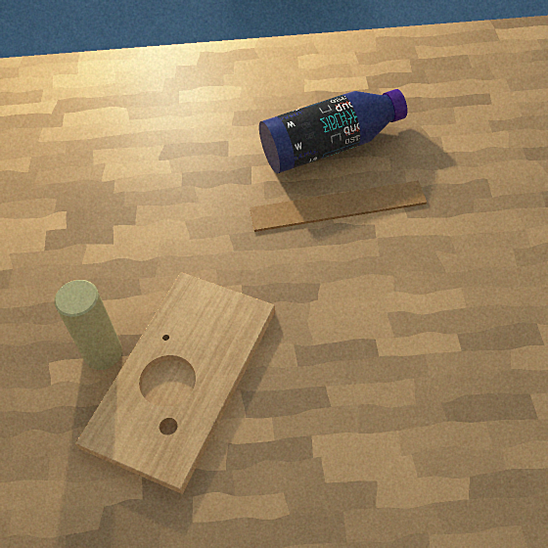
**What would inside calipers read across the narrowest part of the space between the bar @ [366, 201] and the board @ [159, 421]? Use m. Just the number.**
0.072

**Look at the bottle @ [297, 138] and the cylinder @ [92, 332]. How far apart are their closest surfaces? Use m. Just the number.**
0.218

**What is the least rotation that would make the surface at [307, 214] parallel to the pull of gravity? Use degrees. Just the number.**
90

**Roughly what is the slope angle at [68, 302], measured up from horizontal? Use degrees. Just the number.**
0

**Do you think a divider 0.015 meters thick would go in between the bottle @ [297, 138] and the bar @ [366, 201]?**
Yes

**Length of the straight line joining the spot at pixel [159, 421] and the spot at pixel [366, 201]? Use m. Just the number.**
0.281

